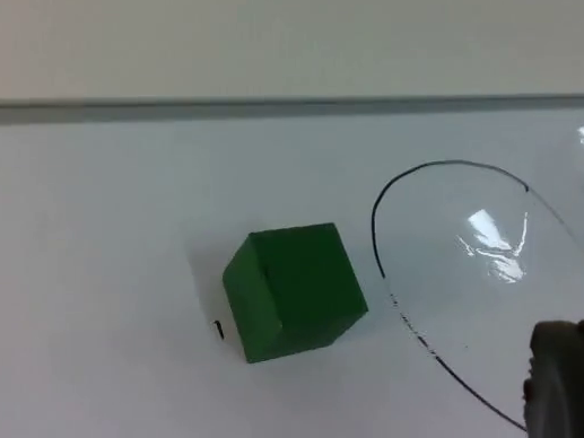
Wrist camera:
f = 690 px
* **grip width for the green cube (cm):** 6.7
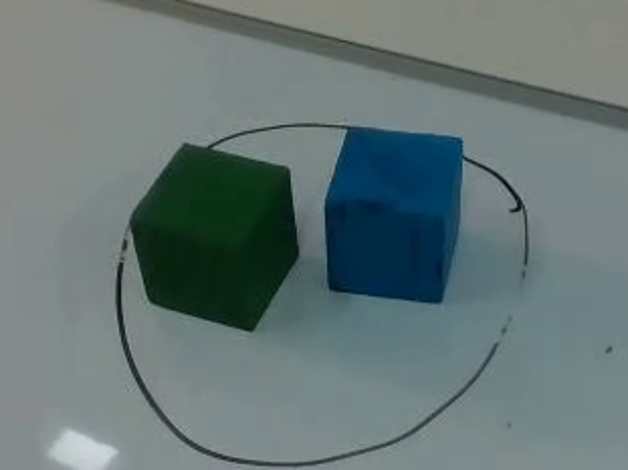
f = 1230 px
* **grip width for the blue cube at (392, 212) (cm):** 5.2
